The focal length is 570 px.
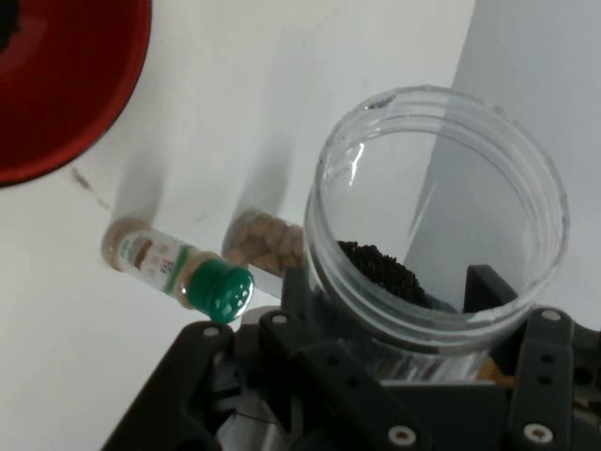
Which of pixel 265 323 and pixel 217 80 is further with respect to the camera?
pixel 217 80

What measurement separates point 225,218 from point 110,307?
118mm

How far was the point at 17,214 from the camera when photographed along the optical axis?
315 millimetres

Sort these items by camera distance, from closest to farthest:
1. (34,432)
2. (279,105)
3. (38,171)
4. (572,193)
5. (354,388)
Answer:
1. (354,388)
2. (38,171)
3. (34,432)
4. (279,105)
5. (572,193)

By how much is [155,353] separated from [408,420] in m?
0.381

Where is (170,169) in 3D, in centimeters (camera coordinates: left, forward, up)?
(9.2, 39.9, 3.9)

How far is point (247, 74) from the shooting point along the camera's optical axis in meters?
0.436

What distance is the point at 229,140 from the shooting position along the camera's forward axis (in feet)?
1.445

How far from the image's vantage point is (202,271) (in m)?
0.333

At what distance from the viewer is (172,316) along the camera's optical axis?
0.449m

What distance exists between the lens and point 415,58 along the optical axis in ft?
2.184

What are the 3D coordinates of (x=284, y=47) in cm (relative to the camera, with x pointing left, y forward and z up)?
(1.4, 46.2, 14.4)

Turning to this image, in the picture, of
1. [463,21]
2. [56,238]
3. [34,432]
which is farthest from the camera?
[463,21]

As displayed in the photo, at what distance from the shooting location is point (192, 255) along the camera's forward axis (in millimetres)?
343

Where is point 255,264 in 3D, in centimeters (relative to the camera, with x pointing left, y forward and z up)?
(3.7, 45.8, -3.2)

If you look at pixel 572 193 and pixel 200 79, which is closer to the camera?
pixel 200 79

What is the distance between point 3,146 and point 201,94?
0.172 meters

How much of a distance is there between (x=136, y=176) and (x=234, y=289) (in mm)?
109

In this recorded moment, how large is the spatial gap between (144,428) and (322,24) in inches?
17.65

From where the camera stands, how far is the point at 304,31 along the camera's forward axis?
47.8cm

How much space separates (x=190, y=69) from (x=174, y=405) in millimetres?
314

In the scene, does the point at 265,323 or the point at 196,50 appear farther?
the point at 196,50

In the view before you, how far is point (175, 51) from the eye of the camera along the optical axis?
0.372m
